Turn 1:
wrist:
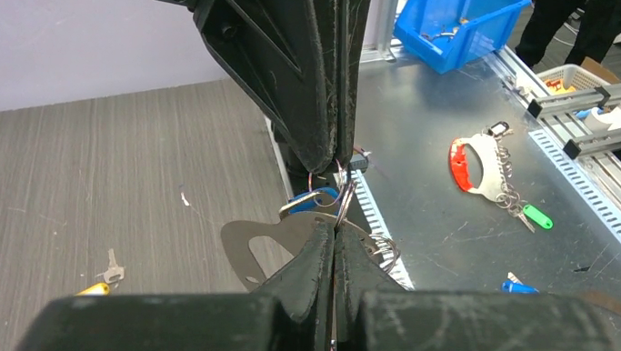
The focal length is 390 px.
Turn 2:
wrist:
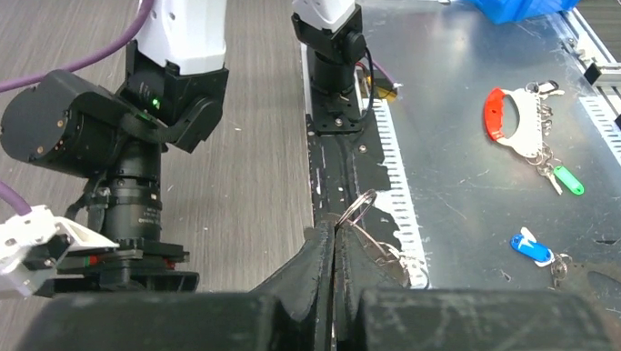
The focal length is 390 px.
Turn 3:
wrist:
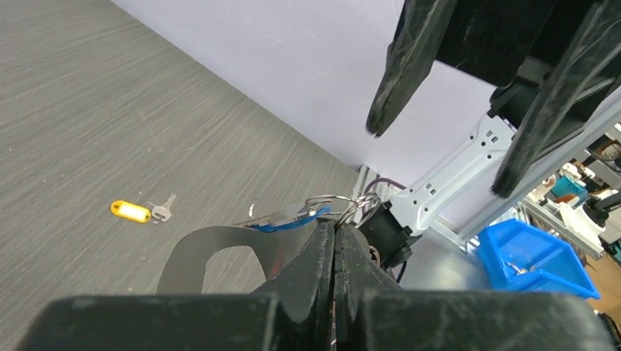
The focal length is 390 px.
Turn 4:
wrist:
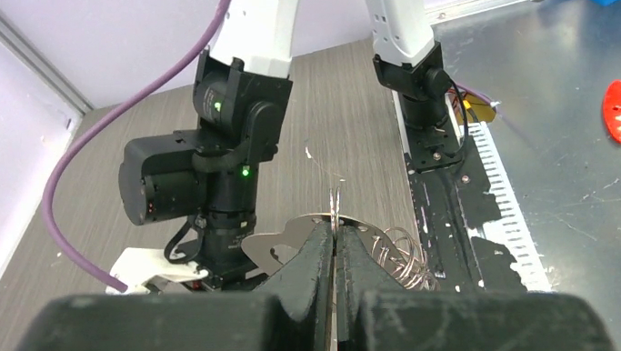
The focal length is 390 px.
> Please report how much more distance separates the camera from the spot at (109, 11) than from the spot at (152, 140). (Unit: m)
0.473 meters.
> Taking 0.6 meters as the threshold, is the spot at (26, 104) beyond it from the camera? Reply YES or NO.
YES
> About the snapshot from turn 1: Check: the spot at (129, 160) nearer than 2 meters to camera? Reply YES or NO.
YES
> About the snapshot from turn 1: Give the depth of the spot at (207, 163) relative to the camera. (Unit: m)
Around 0.663 meters.
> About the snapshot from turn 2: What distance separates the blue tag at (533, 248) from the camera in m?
Approximately 0.460 meters.
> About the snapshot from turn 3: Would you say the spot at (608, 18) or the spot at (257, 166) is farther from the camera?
The spot at (257, 166) is the farther one.
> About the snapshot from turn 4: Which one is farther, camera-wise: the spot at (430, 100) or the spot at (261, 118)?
The spot at (430, 100) is the more distant one.
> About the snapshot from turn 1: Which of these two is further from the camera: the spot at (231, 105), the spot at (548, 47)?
The spot at (548, 47) is the more distant one.
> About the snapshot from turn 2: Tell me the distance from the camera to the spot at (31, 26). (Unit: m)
The depth is 0.677 meters.
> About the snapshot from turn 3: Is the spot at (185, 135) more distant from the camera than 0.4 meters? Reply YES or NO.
YES
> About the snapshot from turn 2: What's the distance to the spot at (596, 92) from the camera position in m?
The camera is 0.644 meters from the spot at (596, 92).
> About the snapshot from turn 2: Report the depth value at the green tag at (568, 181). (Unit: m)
About 0.524 meters.
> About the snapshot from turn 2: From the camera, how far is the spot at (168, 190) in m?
The camera is 0.502 meters from the spot at (168, 190).
